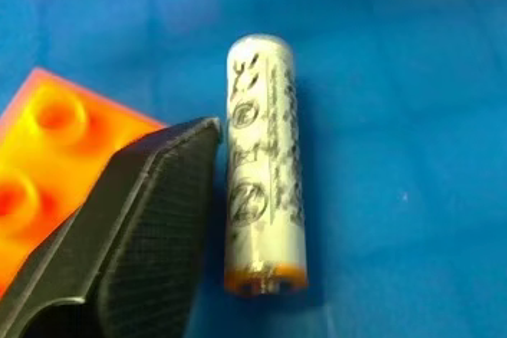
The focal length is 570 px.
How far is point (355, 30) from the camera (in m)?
0.14
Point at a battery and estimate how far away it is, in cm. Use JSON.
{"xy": [264, 227], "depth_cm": 9.4}
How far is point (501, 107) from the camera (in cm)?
12.5
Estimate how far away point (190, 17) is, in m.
0.14
